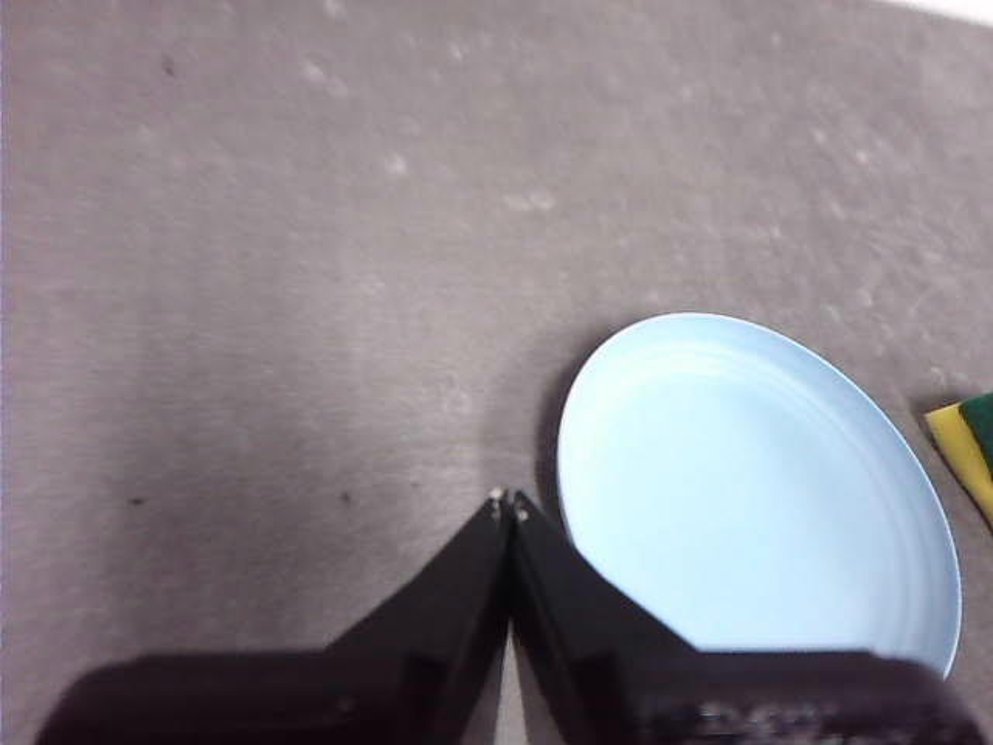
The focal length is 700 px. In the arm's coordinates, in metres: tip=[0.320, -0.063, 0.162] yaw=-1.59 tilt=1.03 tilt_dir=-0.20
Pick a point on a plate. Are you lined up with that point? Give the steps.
Plate: pixel (745, 483)
Spot straight below the gripper: (382, 698)
Gap right in the image ≈ 0.166 m
Gap up in the image ≈ 0.107 m
Image right, in the arm's axes = (cos(yaw), sin(yaw)) = (cos(-1.59), sin(-1.59)) = (-0.019, -1.000)
Image up, in the arm's axes = (-sin(yaw), cos(yaw)) = (1.000, -0.019)
Move = gap right × image right + gap up × image up = 0.166 × (-0.019, -1.000) + 0.107 × (1.000, -0.019) = (0.104, -0.168) m
New position = tip + move = (0.320, -0.063) + (0.104, -0.168) = (0.424, -0.231) m
Length of the move = √(0.104² + (-0.168)²) = 0.198 m
Lined up (within 0.02 m)? 0.198 ≥ 0.02, so no
